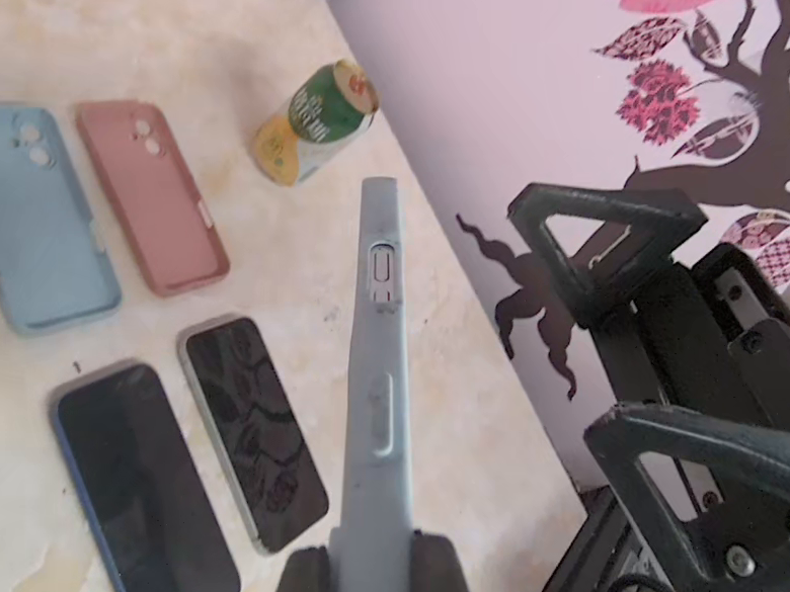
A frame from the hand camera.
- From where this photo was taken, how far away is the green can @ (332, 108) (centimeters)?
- About 58.1cm
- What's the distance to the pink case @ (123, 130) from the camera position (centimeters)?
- About 53.2cm
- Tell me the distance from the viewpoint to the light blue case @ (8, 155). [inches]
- About 17.6in
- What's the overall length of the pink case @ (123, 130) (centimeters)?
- About 15.5cm
